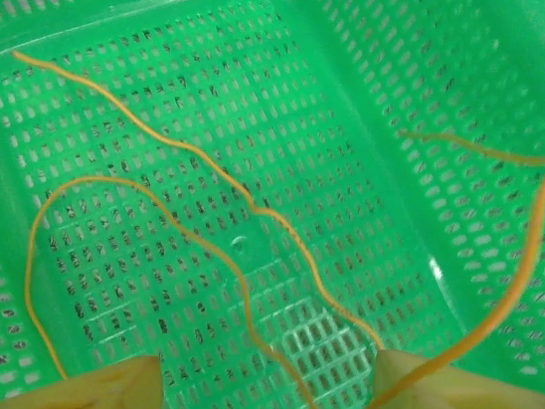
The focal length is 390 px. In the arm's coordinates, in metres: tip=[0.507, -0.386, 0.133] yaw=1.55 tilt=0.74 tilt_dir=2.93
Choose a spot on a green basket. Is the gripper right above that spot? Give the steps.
Green basket: at (295, 86)
Where the gripper would land: (233, 356)
Gap right in the image ~ 0.035 m
Gap up in the image ~ 0.149 m
Image right, in the arm's axes = (cos(yaw), sin(yaw)) = (cos(1.55), sin(1.55)) = (0.021, 1.000)
Image up, in the arm's axes = (-sin(yaw), cos(yaw)) = (-1.000, 0.021)
Move = gap right * image right + gap up * image up = 0.035 * (0.021, 1.000) + 0.149 * (-1.000, 0.021) = (-0.148, 0.038) m
Target = tip + move = (0.507, -0.386) + (-0.148, 0.038) = (0.359, -0.348) m
Length of the move = sqrt((-0.148)**2 + 0.038**2) = 0.153 m
Lined up (within 0.02 m)? 0.153 >= 0.02, so no
